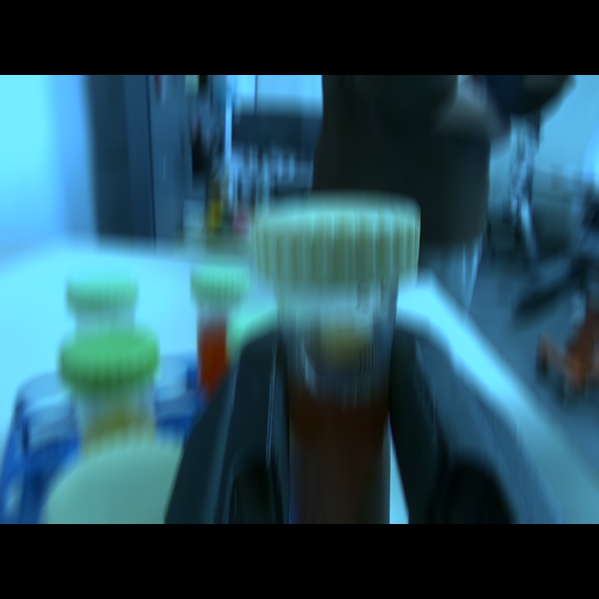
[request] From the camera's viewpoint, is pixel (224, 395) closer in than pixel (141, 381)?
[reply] yes
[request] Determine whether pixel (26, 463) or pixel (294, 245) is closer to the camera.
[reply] pixel (294, 245)
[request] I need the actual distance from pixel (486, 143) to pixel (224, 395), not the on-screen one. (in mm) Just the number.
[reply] 846
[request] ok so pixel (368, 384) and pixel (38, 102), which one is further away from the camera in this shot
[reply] pixel (38, 102)
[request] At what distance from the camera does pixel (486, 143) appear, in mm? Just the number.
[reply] 766
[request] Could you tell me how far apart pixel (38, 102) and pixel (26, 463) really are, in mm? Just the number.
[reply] 993
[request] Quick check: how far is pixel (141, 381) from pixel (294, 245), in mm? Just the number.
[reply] 110
